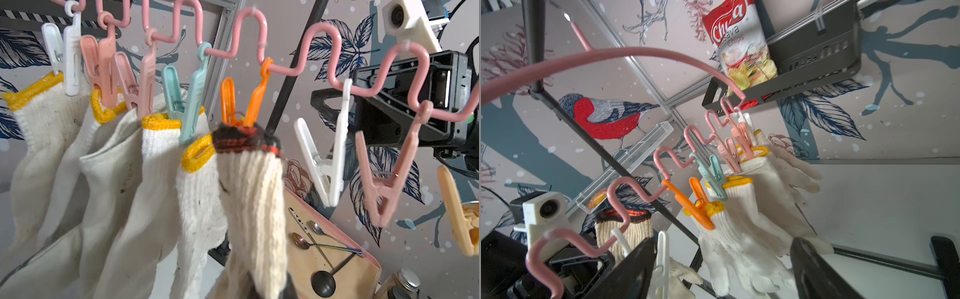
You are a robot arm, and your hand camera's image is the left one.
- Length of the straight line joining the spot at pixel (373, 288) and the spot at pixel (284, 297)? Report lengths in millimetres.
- about 671 millimetres
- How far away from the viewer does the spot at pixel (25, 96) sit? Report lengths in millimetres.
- about 240 millimetres
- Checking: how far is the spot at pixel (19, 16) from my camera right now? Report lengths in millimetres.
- about 352 millimetres
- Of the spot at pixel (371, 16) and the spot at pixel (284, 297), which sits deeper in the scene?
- the spot at pixel (371, 16)
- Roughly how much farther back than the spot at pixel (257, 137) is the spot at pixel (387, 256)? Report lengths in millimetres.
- about 619 millimetres
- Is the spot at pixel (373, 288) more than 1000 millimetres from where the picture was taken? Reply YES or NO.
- NO
